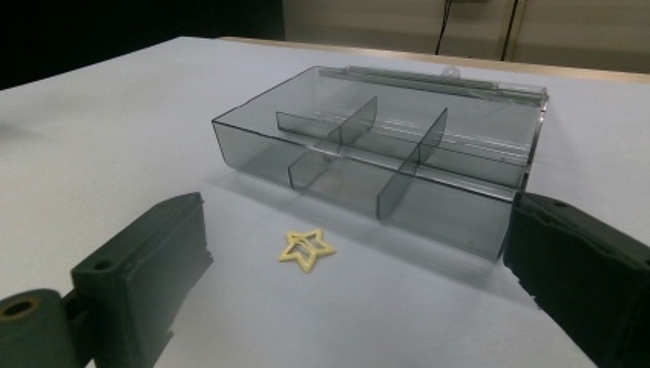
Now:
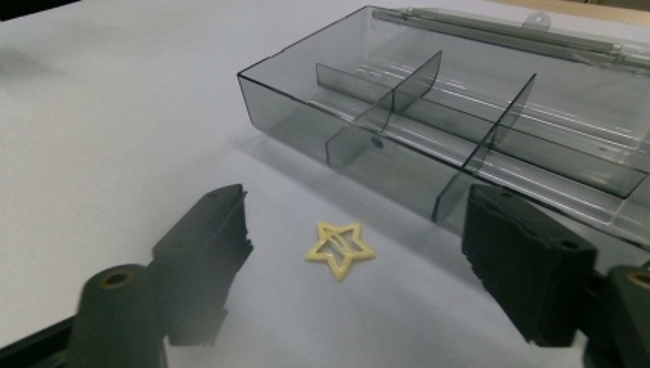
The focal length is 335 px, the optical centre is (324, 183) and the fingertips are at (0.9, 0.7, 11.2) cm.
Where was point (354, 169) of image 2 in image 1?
[315, 188]
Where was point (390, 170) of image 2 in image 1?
[343, 185]
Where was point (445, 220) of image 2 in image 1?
[389, 217]
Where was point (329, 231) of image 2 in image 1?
[296, 237]
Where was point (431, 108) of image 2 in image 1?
[371, 137]
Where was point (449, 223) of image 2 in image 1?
[393, 219]
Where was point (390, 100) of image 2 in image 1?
[338, 134]
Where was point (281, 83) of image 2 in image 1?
[249, 126]
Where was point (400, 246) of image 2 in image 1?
[355, 242]
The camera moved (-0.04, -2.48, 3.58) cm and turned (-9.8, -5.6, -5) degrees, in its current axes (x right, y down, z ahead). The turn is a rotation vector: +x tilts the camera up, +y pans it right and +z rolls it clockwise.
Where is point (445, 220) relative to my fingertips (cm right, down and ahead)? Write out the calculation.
Match in image 1: (389, 217)
Lens distortion: small
Without the rotation = (389, 217) rotated by (9.8, 5.6, 5) degrees = (423, 167)
Parallax in y = 167 - 220 = -53 px
Pixels from centre = 167 - 183 = -16 px
Depth = (focal length · move down - pixels from centre · move ahead) / parallax = (335 · (-2.48) - (-16) · 3.58) / (-53) = (-830.8 - (-57.28)) / (-53) = -773.52 / (-53) = 14.6 cm
Right of the camera = (x - centre x) · depth / focal length = (445 - 324) · 14.6 / 335 = 5.3 cm
Down from the camera = (y - centre y) · depth / focal length = (220 - 183) · 14.6 / 335 = 1.6 cm
From the fingertips = (right, down, depth) - fingertips = (5.3, 1.6, 14.6) - (0.9, 0.7, 11.2) = (4.4, 0.9, 3.4) cm
Is that point where the fingertips would close? no
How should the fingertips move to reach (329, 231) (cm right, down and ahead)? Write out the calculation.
Match in image 1: (296, 237)
Lens distortion: small
Without the rotation = (296, 237) rotated by (9.8, 5.6, 5) degrees = (327, 178)
Parallax in y = 178 - 231 = -53 px
Pixels from centre = 178 - 183 = -5 px
Depth = (focal length · move down - pixels from centre · move ahead) / parallax = (335 · (-2.48) - (-5) · 3.58) / (-53) = (-830.8 - (-17.9)) / (-53) = -812.9 / (-53) = 15.3 cm
Right of the camera = (x - centre x) · depth / focal length = (329 - 324) · 15.3 / 335 = 0.2 cm
Down from the camera = (y - centre y) · depth / focal length = (231 - 183) · 15.3 / 335 = 2.2 cm
From the fingertips = (right, down, depth) - fingertips = (0.2, 2.2, 15.3) - (0.9, 0.7, 11.2) = (-0.7, 1.5, 4.1) cm
Is that point where the fingertips would close? no
